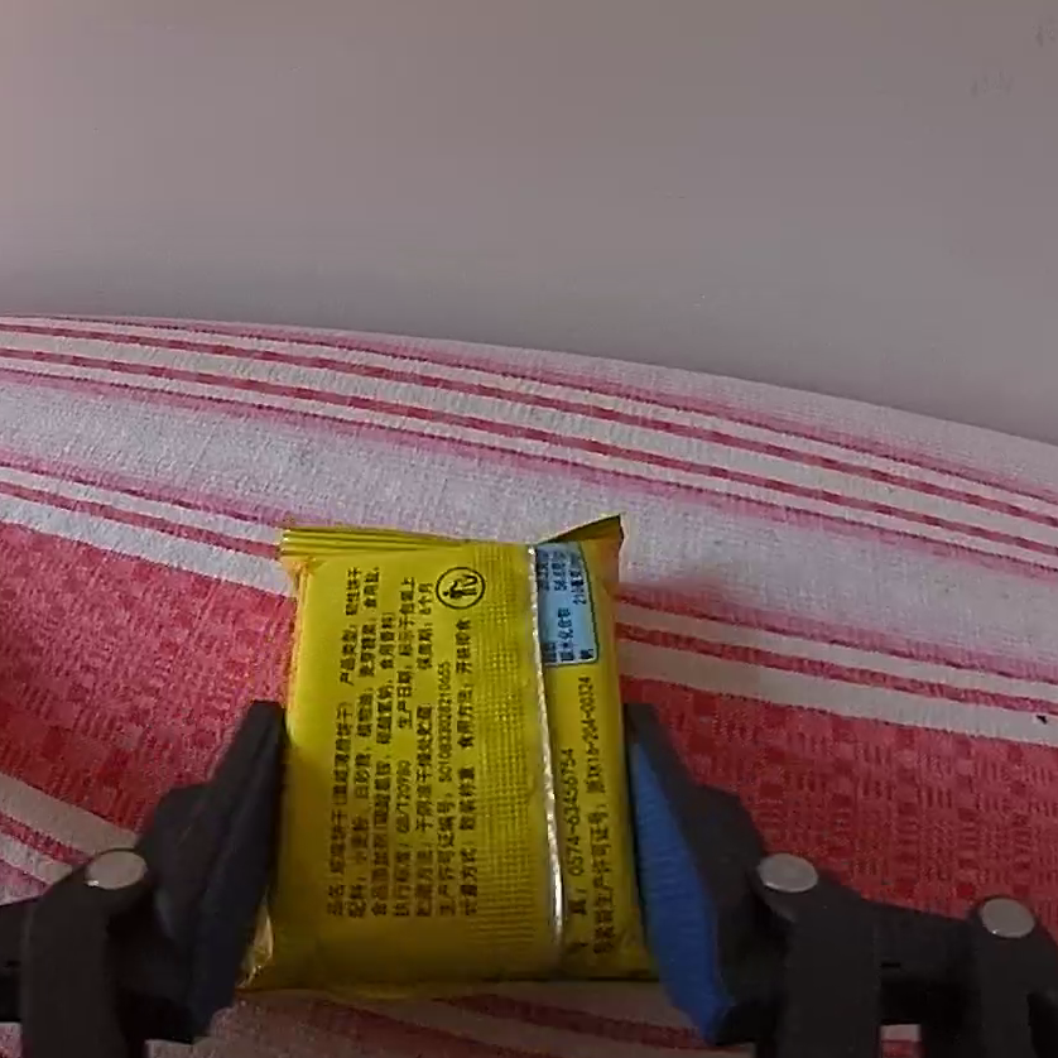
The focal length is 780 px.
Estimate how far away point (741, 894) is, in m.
0.073
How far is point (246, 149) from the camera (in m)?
0.175
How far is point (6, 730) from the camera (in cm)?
12.0
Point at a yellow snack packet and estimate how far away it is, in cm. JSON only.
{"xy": [453, 846], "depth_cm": 9.6}
